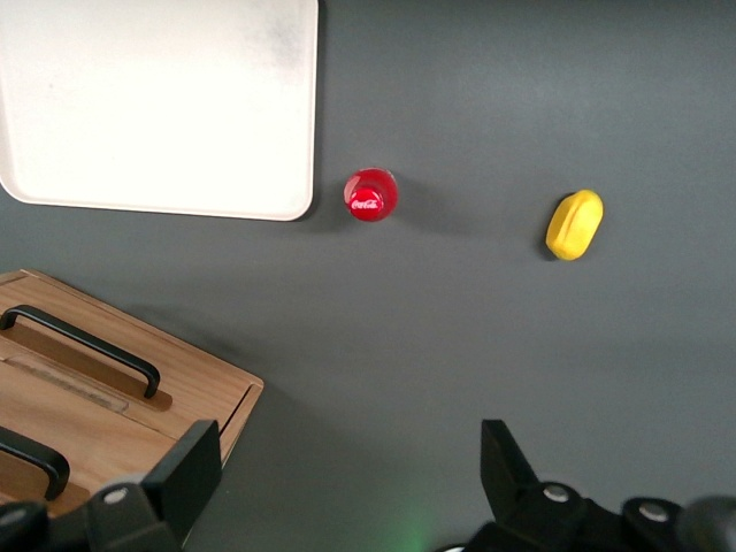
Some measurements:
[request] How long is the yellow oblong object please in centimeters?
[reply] roughly 8.0 cm
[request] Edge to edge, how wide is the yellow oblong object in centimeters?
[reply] roughly 5.0 cm
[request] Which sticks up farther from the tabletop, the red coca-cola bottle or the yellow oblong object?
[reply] the red coca-cola bottle
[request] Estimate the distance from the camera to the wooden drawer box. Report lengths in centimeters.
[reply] roughly 41.0 cm
